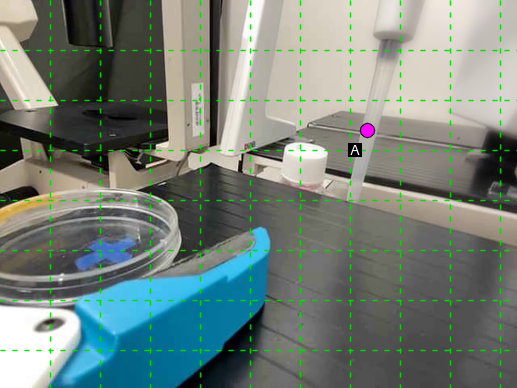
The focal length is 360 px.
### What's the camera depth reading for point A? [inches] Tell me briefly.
12.4 inches.

